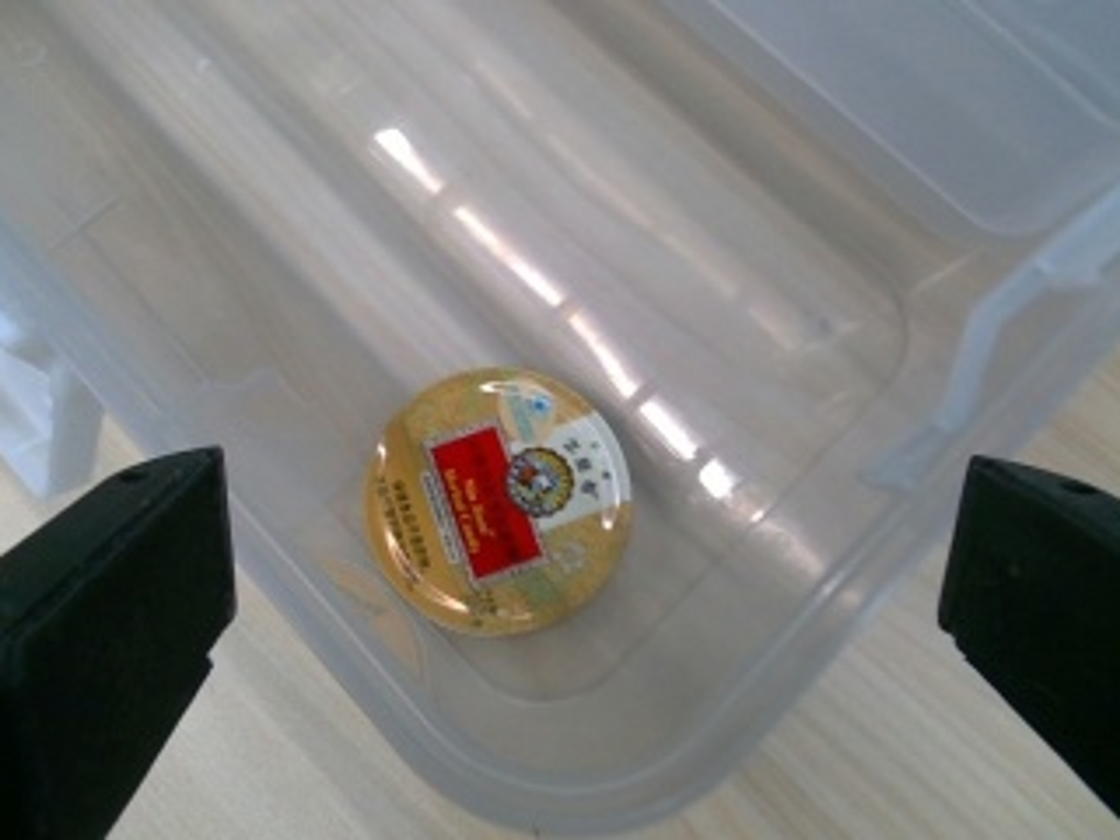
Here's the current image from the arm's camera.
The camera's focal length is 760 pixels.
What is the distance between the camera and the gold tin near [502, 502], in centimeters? 19.7 cm.
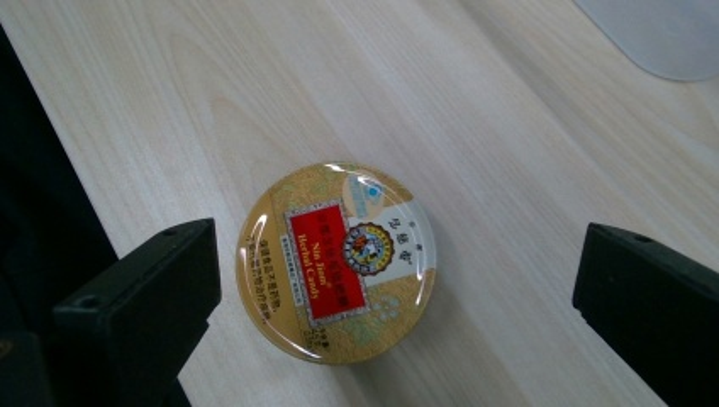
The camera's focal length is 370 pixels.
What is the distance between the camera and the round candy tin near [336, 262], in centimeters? 12.5 cm.
